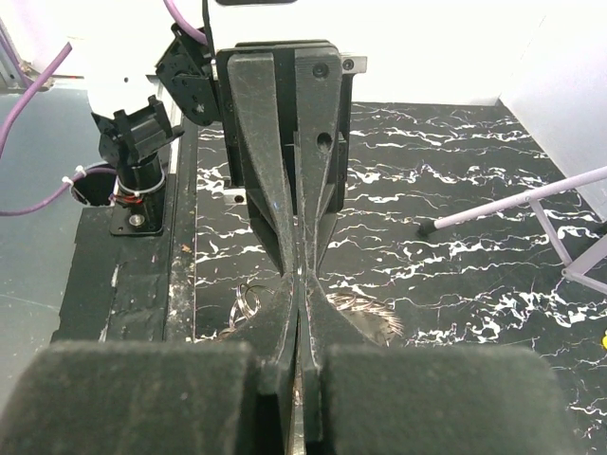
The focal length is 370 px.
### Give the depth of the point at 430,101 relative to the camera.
84 cm

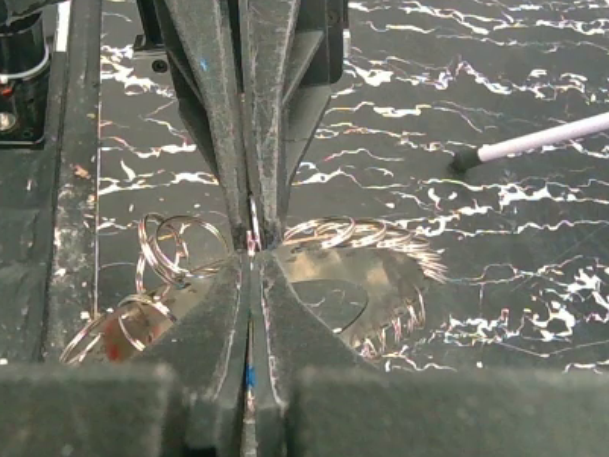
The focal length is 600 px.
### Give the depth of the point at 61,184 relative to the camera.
49 cm

